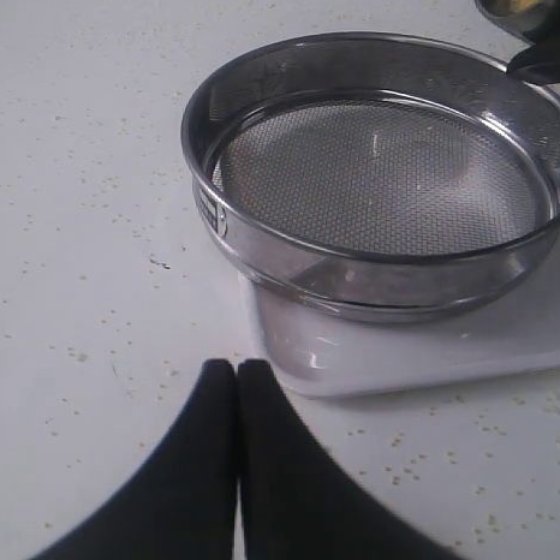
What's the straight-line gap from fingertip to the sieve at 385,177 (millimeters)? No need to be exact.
258
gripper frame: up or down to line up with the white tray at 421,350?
down
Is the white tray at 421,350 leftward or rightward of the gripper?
right
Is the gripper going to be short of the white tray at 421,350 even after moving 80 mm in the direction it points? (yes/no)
Yes.
